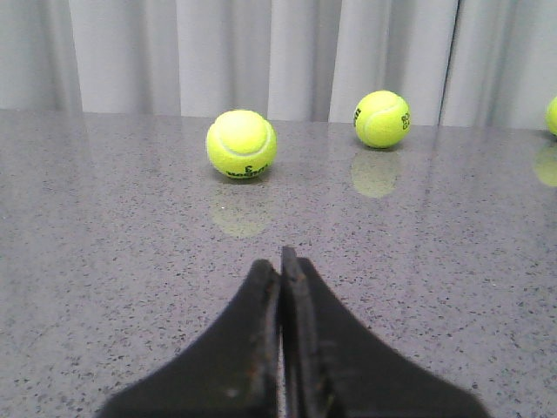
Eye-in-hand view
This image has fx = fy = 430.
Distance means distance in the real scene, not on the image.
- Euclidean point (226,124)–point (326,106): 28cm.
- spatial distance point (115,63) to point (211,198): 35cm.
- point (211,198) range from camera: 36cm.
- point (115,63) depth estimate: 61cm.
